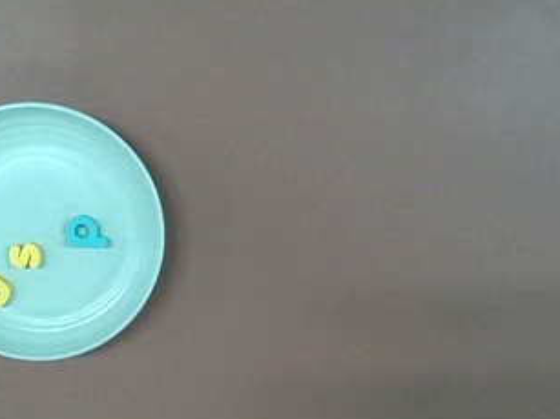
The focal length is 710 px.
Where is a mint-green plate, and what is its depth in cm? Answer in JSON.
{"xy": [24, 166], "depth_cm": 55.0}
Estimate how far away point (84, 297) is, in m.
0.567
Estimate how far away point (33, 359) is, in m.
0.561
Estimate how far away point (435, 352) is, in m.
0.582
